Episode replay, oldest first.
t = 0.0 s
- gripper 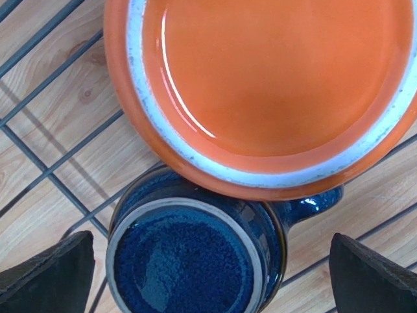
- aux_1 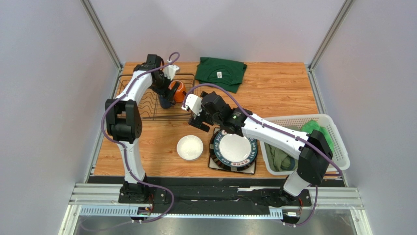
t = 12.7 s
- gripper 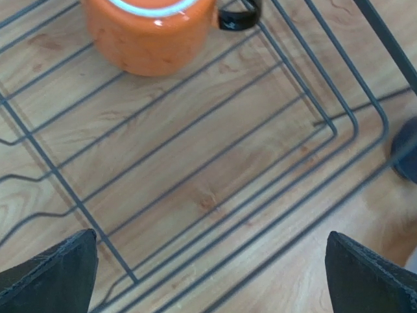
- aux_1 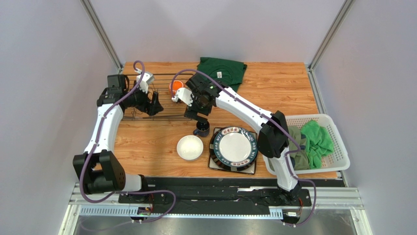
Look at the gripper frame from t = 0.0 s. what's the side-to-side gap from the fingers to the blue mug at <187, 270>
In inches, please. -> left 0.3
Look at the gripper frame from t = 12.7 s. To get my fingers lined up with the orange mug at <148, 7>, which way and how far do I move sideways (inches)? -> left 1.4
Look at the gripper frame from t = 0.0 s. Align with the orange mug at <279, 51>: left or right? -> right
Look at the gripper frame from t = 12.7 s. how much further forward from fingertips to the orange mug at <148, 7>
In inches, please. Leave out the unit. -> 5.6
